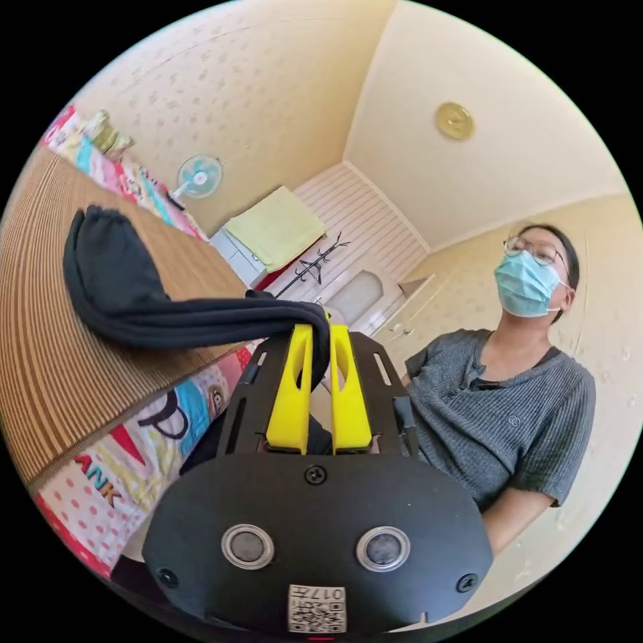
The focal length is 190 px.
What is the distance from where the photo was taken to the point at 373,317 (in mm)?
2369

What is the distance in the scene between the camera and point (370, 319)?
7.763 ft

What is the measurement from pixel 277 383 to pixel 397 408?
0.053 m

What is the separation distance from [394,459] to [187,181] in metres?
1.541

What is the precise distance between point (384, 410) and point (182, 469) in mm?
265

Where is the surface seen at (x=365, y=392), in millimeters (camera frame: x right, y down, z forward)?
(17, 27, 79)

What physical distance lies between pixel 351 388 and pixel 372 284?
2.391 metres

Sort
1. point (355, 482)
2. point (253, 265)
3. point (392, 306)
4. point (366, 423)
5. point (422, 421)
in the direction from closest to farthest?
point (355, 482)
point (366, 423)
point (422, 421)
point (253, 265)
point (392, 306)

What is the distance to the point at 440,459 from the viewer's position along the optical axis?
0.221 metres

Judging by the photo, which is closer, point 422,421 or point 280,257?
point 422,421

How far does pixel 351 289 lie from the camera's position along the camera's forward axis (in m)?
2.288

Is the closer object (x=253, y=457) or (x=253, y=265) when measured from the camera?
(x=253, y=457)

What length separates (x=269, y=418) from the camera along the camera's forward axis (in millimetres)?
67

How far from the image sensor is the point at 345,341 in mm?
106

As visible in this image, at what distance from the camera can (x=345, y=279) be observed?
2258mm

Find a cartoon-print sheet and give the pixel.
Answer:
(161, 429)

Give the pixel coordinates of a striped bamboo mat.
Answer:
[194, 268]

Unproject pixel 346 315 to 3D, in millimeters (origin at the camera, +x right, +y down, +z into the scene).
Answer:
(260, -176, 2326)

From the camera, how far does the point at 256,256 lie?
1.706m

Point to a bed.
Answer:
[40,374]
